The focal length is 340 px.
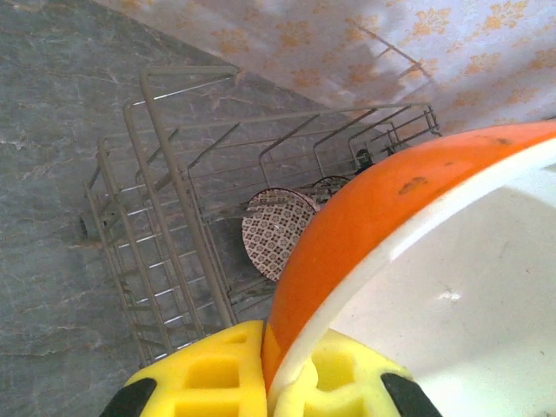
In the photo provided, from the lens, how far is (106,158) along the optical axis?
23.1cm

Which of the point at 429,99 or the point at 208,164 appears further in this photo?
the point at 429,99

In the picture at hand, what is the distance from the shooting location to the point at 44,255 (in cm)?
33.4

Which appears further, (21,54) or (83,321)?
(21,54)

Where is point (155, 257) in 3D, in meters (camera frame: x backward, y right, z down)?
(-0.396, -0.137, 0.056)

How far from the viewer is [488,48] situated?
516mm

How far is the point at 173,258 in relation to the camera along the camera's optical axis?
19.8 cm

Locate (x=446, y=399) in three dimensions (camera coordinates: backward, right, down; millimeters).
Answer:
(-126, 64, 71)

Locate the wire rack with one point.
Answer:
(166,192)

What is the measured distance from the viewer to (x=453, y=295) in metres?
0.122

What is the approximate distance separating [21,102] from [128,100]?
11.1 centimetres

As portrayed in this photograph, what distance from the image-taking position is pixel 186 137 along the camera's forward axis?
0.458m

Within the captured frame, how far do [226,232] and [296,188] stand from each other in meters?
0.142

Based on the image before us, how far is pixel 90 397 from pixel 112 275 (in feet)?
0.383

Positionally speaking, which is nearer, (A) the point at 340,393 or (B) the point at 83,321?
(A) the point at 340,393

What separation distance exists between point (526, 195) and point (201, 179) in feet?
1.300

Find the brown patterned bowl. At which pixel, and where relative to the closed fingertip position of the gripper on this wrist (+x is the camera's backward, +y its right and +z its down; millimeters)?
(274, 229), offset (-356, -1, -8)

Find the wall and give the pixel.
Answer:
[417,39]

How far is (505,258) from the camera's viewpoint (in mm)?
114

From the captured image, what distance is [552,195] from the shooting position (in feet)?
0.324
